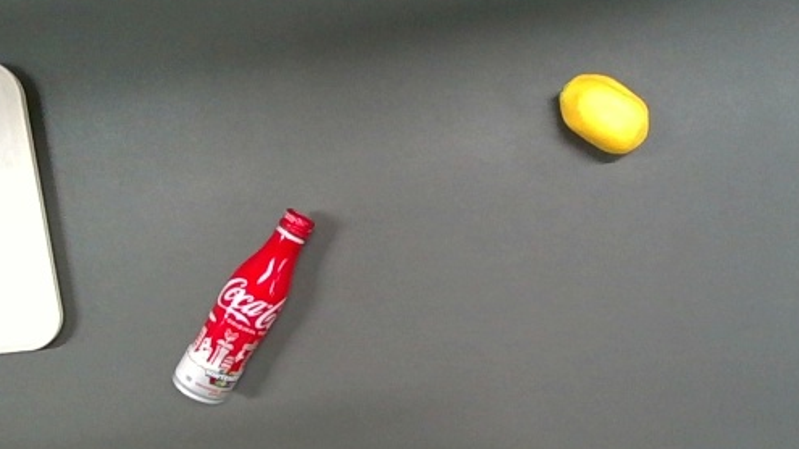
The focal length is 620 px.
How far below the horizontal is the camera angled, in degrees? Around 86 degrees.
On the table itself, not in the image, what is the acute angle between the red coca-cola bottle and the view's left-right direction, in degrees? Around 57 degrees.
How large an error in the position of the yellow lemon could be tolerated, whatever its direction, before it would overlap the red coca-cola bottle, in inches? Around 9 in.
